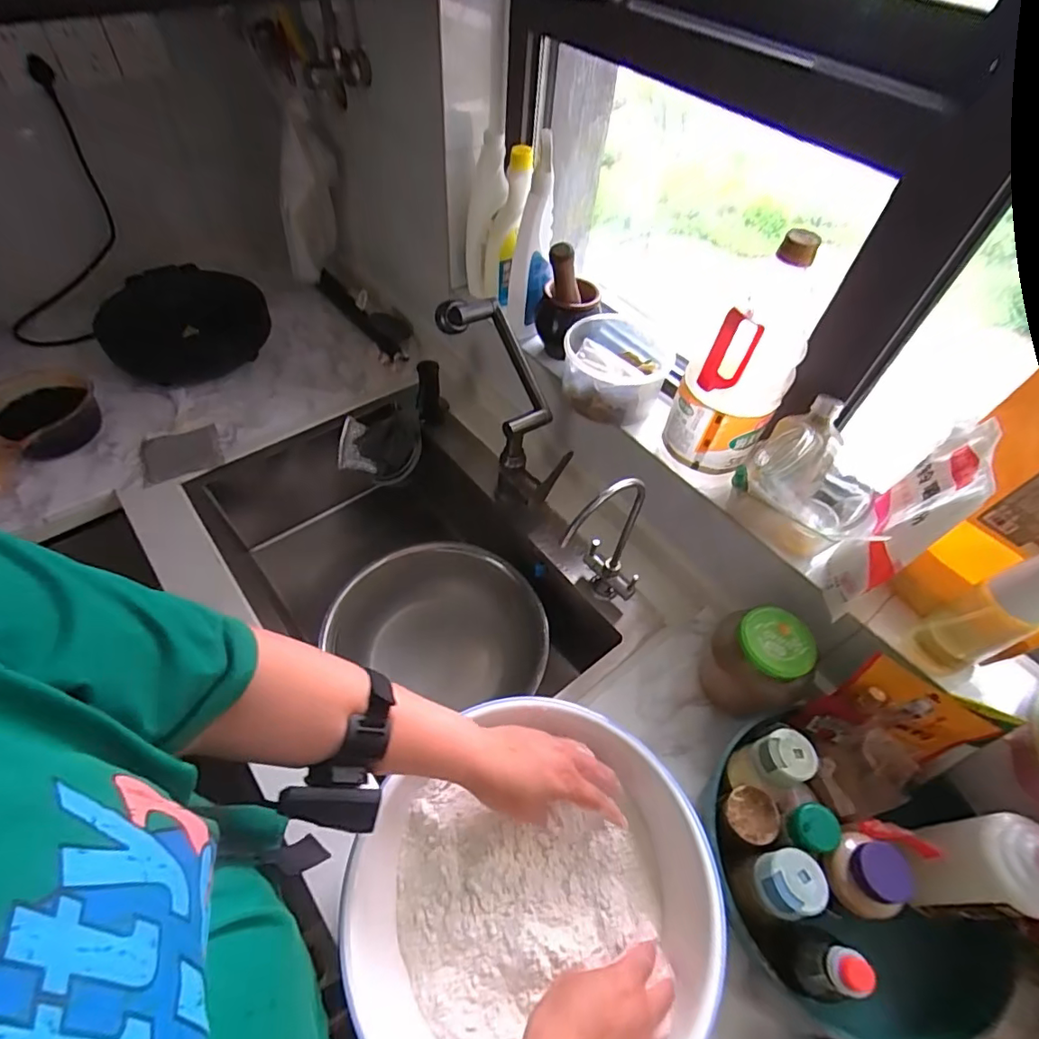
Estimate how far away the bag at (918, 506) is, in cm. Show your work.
Opposite edges: (821, 590), (1001, 435)
Real size ≈ 23.4 cm
Apparent size = √((1001 - 821)² + (590 - 435)²) = 238 px
Focal length ≈ 530 px
Distance from the camera = focal length · real size / apparent size = 530 · 23.4 / 238 = 52.1 cm
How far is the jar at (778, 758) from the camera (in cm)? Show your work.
Opposite edges: (729, 787), (812, 744)
Real size ≈ 9.6 cm
Apparent size = √((812 - 729)² + (787 - 744)²) = 93 px
Distance from the camera = focal length · real size / apparent size = 530 · 9.6 / 93 = 54.7 cm
